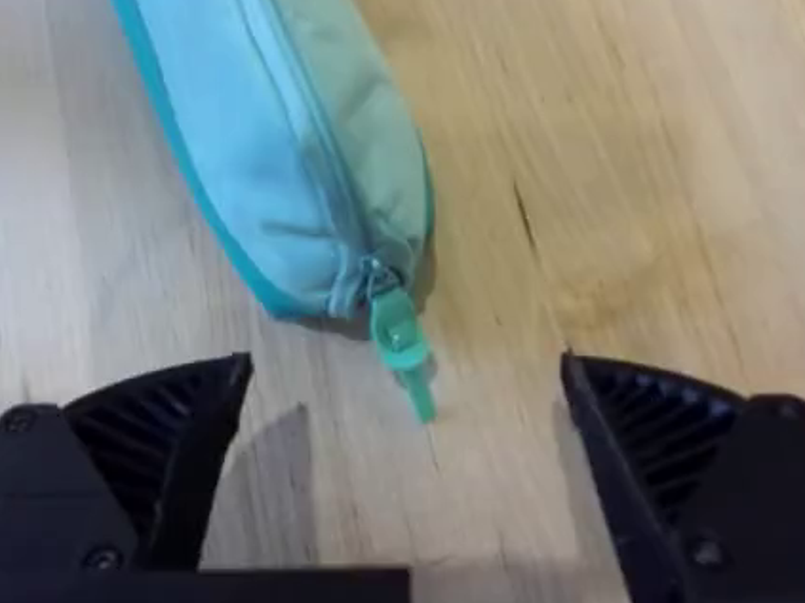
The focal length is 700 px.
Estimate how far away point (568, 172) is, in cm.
29.1
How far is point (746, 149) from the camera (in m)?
0.290
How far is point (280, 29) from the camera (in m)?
0.209
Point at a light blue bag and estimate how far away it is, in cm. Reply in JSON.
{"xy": [274, 97], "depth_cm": 20.8}
